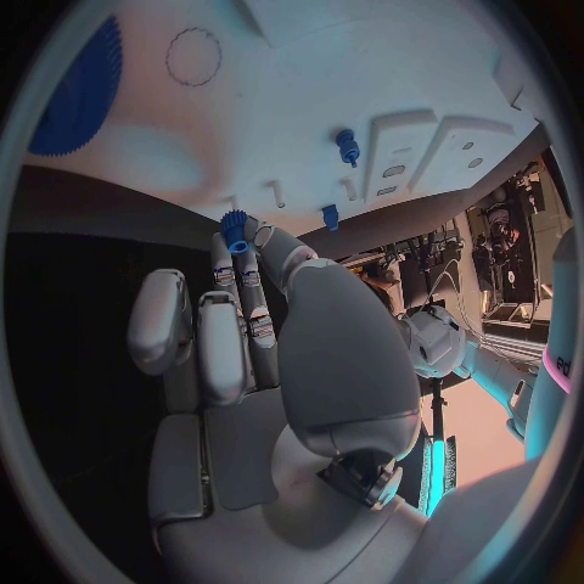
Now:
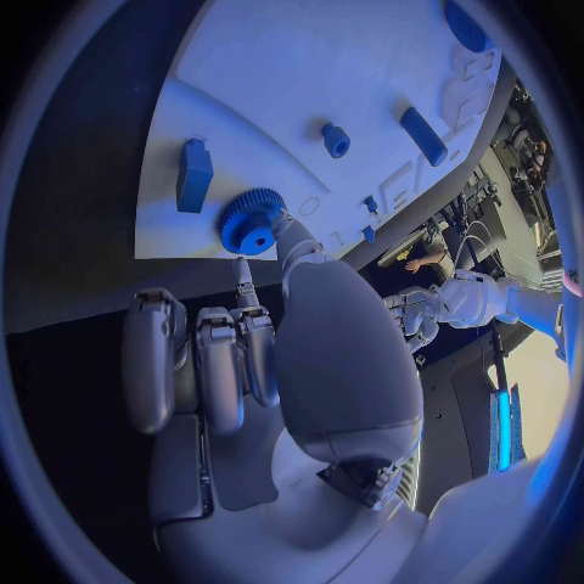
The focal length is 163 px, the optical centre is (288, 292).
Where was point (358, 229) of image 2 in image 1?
[318, 203]
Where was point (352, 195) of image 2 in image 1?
[316, 94]
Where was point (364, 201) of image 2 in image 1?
[337, 136]
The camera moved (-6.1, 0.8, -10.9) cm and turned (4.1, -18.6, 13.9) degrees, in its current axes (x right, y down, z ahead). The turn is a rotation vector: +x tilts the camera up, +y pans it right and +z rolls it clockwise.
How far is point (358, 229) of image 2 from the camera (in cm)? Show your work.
Match in image 1: (318, 203)
Lens distortion: too large to triangulate
Estimated depth ≈ 27.9 cm
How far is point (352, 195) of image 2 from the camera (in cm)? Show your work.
Match in image 1: (316, 94)
Lens distortion: too large to triangulate
Estimated depth ≈ 17.3 cm
